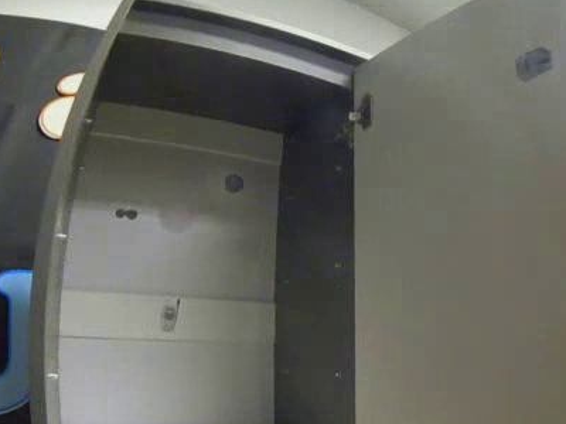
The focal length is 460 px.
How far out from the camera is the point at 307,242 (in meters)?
0.723

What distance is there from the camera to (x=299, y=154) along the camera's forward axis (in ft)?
2.690

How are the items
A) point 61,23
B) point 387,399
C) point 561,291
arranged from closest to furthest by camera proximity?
point 561,291
point 387,399
point 61,23

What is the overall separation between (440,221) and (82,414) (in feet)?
2.038

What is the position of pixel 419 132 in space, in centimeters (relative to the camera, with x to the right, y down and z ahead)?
(15.7, -11.4, 52.1)

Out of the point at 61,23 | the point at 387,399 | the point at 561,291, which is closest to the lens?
the point at 561,291

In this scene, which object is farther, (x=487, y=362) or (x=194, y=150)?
(x=194, y=150)

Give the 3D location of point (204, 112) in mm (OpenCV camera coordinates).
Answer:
(-148, -215, 824)

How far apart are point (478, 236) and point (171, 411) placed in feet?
1.889

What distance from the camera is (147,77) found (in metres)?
0.692

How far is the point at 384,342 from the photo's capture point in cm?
48.4

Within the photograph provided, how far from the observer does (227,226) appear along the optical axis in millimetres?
813

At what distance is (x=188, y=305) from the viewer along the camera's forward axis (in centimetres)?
73.6

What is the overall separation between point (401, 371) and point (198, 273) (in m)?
0.428

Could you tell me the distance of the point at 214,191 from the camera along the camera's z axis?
826mm

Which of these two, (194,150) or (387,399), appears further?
(194,150)

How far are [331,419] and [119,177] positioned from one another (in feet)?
1.876

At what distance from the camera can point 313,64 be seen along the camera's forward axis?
0.678 m

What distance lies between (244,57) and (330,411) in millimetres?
593

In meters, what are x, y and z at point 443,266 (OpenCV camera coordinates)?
(0.162, 0.059, 0.434)

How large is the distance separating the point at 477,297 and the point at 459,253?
5.6 centimetres

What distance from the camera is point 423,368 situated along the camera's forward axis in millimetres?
420

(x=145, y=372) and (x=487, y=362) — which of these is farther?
(x=145, y=372)
